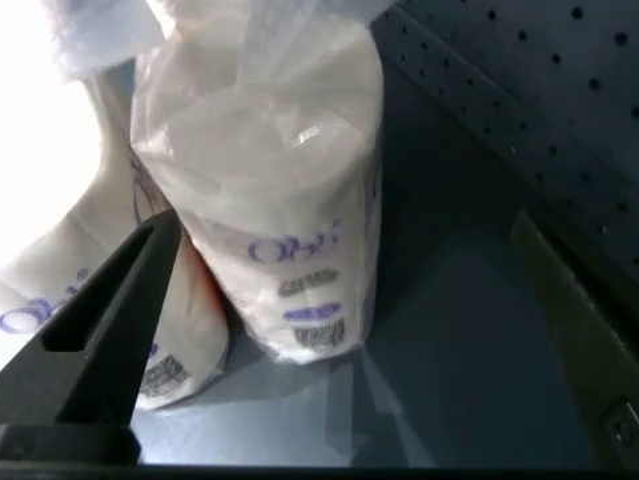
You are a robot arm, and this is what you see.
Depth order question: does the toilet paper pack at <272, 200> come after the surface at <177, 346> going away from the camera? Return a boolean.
False

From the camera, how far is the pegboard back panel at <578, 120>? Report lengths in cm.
24.8 cm, roughly.

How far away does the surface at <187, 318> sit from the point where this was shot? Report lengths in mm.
Depth: 199 mm.

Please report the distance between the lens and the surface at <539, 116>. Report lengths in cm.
The depth is 27.0 cm.

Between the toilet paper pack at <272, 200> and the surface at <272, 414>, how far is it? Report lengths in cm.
roughly 15.0 cm

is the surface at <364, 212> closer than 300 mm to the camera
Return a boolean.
True

